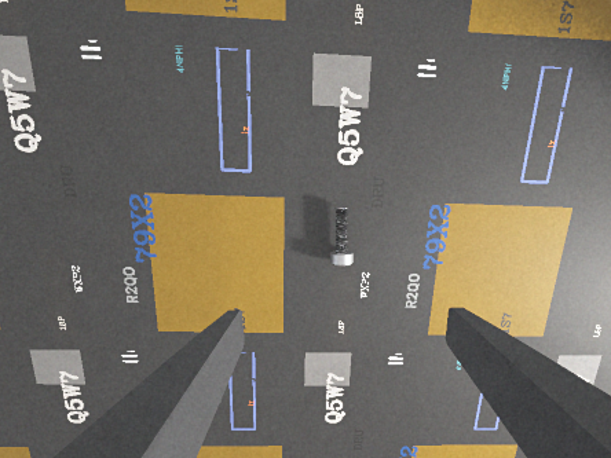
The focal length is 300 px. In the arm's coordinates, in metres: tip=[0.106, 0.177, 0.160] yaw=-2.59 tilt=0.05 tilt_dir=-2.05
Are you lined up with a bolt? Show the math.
Bolt: at (340, 252)
Where the gripper would land: (325, 254)
Gap right in the picture ≈ 0.009 m
Gap up in the picture ≈ 0.004 m
Picture right, in the arm's axes = (cos(yaw), sin(yaw)) = (cos(-2.59), sin(-2.59)) = (-0.852, -0.524)
Picture up, in the arm's axes = (-sin(yaw), cos(yaw)) = (0.524, -0.852)
Move = gap right × picture right + gap up × picture up = 0.009 × (-0.852, -0.524) + 0.004 × (0.524, -0.852) = (-0.006, -0.008) m
Target = tip + move = (0.106, 0.177) + (-0.006, -0.008) = (0.100, 0.169) m
Distance to move = √((-0.006)² + (-0.008)²) = 0.010 m
Lined up (within 0.02 m)? 0.010 < 0.02, so yes
